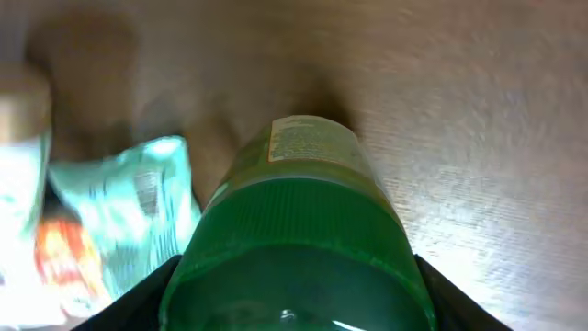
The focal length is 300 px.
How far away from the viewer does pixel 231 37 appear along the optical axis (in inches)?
5.51

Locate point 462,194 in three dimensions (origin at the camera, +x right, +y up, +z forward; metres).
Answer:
(0.087, -0.015, 0.150)

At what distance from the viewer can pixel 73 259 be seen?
0.187m

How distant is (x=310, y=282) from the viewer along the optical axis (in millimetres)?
63

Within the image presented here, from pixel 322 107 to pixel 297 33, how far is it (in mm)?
35

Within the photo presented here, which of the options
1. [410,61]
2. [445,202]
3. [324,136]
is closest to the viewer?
[324,136]

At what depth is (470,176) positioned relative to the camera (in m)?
0.146

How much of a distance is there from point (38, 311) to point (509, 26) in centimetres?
33.1

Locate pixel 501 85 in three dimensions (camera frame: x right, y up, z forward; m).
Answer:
(0.091, 0.034, 0.128)

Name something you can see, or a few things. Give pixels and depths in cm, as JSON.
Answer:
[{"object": "yellowish label", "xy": [308, 142], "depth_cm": 10.0}]

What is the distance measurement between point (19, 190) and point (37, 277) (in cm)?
7.1

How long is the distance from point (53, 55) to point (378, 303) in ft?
0.644

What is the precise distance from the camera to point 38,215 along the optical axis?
0.173 meters

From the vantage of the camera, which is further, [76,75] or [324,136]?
[76,75]

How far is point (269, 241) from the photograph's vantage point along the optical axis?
0.062m

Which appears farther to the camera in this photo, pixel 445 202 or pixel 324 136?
pixel 445 202

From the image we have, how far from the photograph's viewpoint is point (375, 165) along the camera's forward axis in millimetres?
152

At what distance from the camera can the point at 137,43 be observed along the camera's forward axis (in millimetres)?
149
